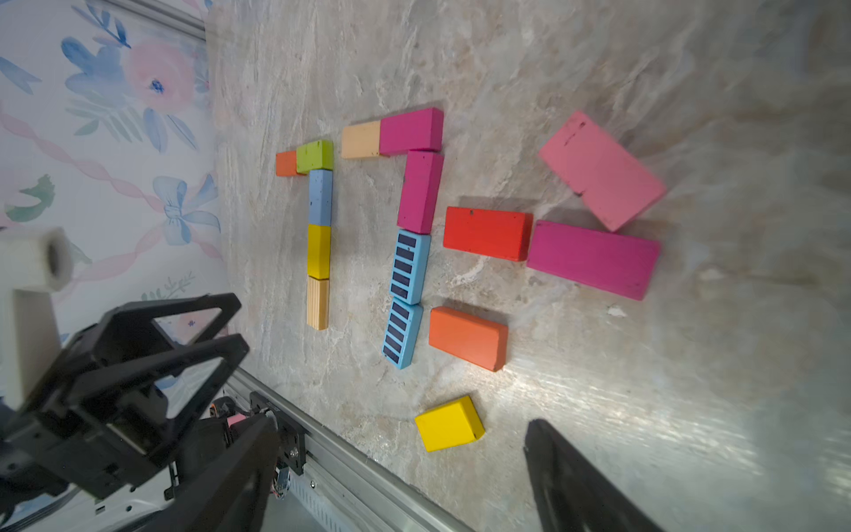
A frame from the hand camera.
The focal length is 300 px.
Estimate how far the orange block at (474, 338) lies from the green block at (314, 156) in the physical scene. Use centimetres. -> 26.8 cm.
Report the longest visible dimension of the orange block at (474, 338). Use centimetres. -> 6.3 cm.
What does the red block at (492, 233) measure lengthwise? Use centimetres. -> 6.2 cm.
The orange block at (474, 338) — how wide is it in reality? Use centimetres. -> 3.3 cm.
